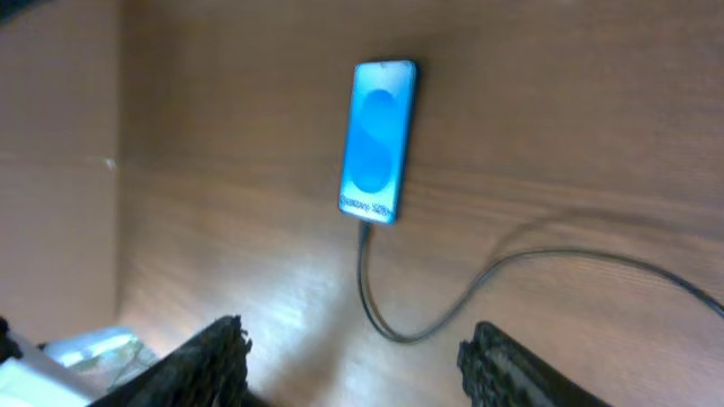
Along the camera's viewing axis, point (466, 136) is 13 in out.
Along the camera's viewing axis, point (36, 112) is 29 in out.
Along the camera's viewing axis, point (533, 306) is 11 in out.
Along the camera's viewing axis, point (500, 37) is 12 in out.
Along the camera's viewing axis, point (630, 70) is 10 in out.
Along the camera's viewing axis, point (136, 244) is 31 in out.
